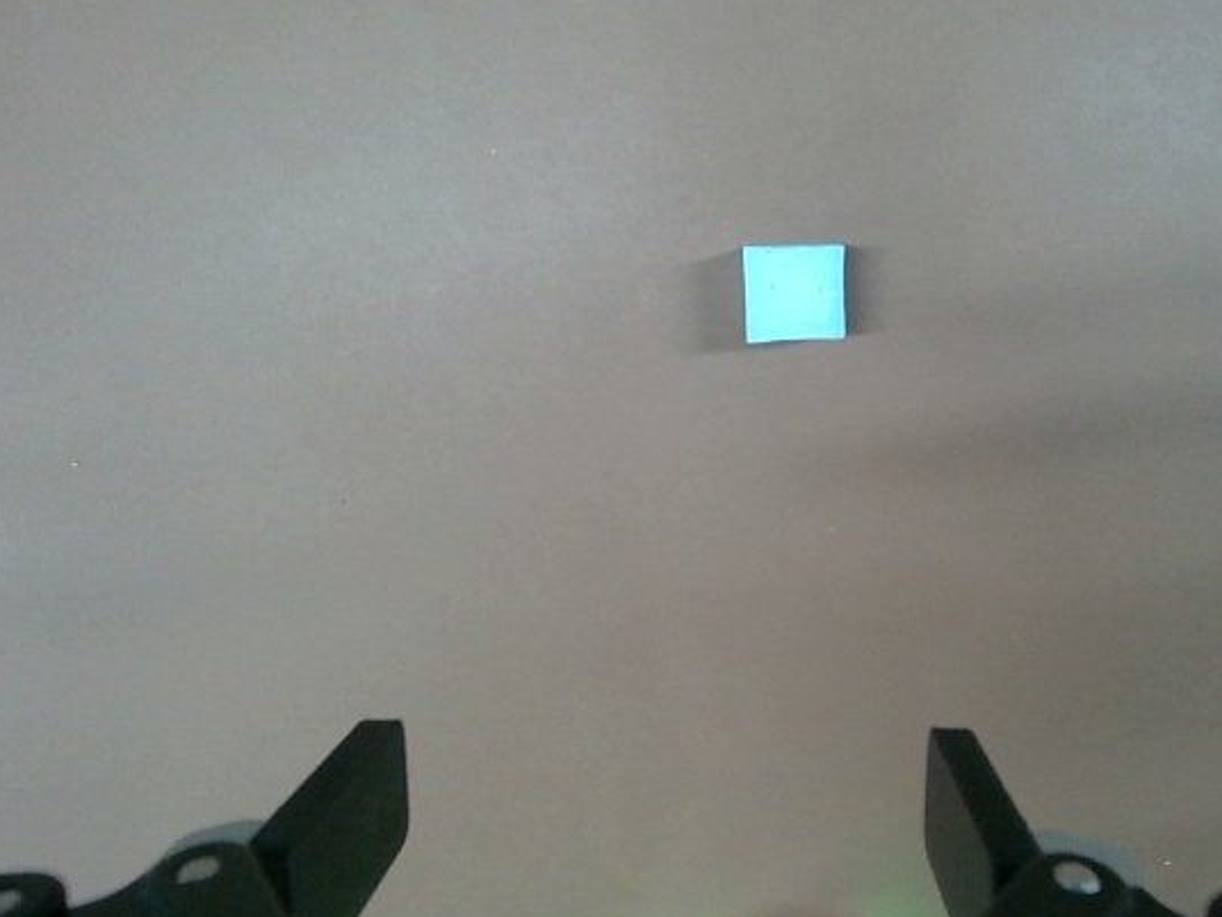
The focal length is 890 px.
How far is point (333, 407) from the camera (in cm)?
61.9
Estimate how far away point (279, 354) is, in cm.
61.2
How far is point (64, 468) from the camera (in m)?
0.632
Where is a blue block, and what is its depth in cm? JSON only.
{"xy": [794, 281], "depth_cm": 55.4}
